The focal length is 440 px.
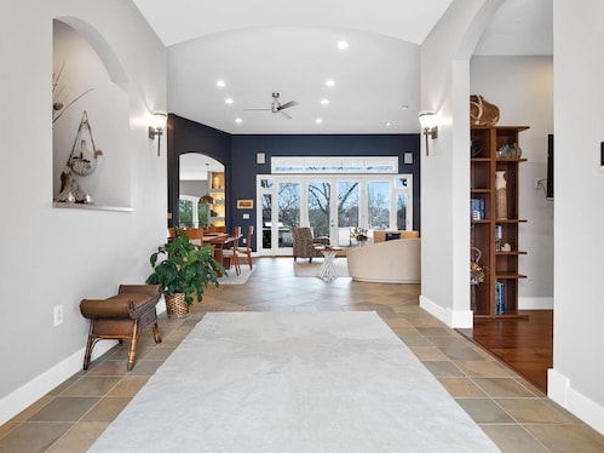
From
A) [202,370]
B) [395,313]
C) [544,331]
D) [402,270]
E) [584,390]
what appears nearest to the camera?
[584,390]

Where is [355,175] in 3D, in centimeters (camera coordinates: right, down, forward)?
(145, -140, 1190)

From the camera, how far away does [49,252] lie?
255 cm

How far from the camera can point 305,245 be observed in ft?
32.7

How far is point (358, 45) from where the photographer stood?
5.55 metres

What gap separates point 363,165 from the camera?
1190 cm

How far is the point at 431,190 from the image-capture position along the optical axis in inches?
183

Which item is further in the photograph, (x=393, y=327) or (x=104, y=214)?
(x=393, y=327)

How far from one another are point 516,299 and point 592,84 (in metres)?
3.07

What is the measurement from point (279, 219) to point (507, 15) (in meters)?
8.42

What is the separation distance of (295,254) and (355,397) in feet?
25.7

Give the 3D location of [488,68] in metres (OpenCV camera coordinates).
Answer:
(2.12, -1.80, 5.00)

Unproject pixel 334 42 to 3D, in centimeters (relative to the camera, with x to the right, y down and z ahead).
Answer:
(41, -229, 549)

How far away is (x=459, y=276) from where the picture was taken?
4042mm

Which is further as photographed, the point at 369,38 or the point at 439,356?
the point at 369,38

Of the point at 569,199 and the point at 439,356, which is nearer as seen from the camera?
the point at 569,199

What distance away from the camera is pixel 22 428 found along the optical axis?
207 cm

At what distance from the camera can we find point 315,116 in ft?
31.7

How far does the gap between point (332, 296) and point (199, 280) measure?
2.13 meters

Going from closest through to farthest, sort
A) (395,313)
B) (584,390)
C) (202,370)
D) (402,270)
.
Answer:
(584,390), (202,370), (395,313), (402,270)

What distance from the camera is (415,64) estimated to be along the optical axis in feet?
20.6

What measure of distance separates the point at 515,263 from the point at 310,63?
3800mm

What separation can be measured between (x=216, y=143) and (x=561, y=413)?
9.77 metres
